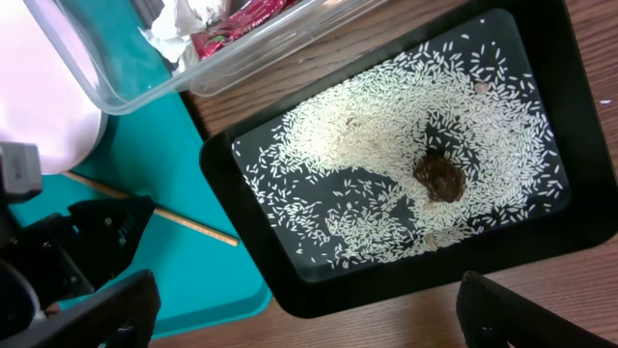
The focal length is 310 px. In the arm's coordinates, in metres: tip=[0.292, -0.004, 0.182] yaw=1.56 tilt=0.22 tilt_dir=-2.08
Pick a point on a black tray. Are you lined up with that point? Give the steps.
Black tray: pixel (572, 230)
Going straight down, the gripper lands at: (350, 145)
Offset right in the image: about 0.177 m
Offset up in the image: about -0.056 m
Image right, in the arm's axes = (cos(yaw), sin(yaw)) = (cos(1.56), sin(1.56)) = (0.011, 1.000)
Image up, in the arm's axes = (-sin(yaw), cos(yaw)) = (-1.000, 0.011)
Move = offset right * image right + offset up * image up = 0.177 * (0.011, 1.000) + (-0.056) * (-1.000, 0.011) = (0.058, 0.176) m
Goal = tip + move = (0.292, -0.004) + (0.058, 0.176) = (0.350, 0.172) m
Length of the move = sqrt(0.058^2 + 0.176^2) = 0.185 m
Lined up (within 0.02 m)? 0.185 >= 0.02, so no
